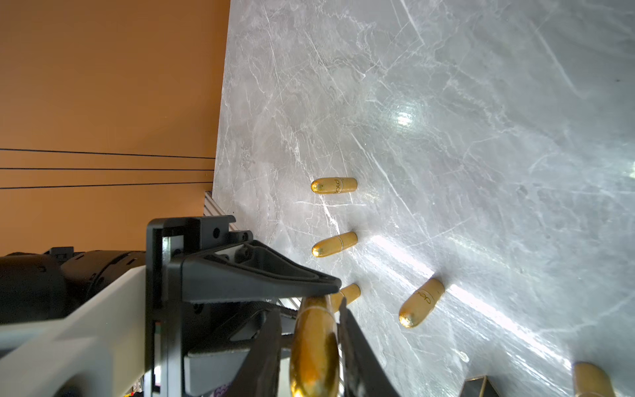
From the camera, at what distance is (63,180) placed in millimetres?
478

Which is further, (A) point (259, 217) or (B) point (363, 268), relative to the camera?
(A) point (259, 217)

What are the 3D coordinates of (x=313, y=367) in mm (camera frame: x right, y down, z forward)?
(1, 51, 70)

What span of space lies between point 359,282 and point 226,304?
0.673 ft

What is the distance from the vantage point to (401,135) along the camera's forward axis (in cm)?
24.8

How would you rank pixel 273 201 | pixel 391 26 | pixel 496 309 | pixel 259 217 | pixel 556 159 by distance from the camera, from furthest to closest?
pixel 259 217, pixel 273 201, pixel 391 26, pixel 496 309, pixel 556 159

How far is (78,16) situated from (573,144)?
71.6 centimetres

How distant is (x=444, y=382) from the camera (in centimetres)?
23.0

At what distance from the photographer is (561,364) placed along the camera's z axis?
17.0 cm

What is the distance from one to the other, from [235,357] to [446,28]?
295mm

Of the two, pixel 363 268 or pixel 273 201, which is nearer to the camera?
pixel 363 268

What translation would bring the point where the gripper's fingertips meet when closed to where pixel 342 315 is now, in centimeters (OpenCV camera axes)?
(1.3, -0.3, -0.1)

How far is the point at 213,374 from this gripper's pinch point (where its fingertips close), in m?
0.060

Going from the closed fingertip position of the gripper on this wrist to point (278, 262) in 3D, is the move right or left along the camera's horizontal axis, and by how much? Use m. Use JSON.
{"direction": "left", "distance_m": 0.022}

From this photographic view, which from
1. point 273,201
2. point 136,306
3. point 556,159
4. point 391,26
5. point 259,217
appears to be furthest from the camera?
point 259,217

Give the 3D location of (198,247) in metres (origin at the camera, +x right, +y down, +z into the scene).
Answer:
(-0.070, 0.031, 0.138)

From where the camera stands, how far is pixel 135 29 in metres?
0.462

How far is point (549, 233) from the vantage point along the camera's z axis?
17.0 cm

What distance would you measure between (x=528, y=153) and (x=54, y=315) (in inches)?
13.12

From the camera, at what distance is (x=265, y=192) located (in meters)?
0.451

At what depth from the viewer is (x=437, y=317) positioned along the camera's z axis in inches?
9.14

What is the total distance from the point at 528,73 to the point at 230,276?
254 mm

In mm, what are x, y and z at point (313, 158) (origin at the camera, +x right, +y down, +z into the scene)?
(4, -51, 349)

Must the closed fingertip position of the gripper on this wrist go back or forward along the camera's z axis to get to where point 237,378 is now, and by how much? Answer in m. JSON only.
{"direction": "back", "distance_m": 0.033}

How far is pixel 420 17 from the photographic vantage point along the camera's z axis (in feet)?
0.744

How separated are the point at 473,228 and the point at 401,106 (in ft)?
0.448

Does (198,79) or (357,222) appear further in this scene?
(198,79)
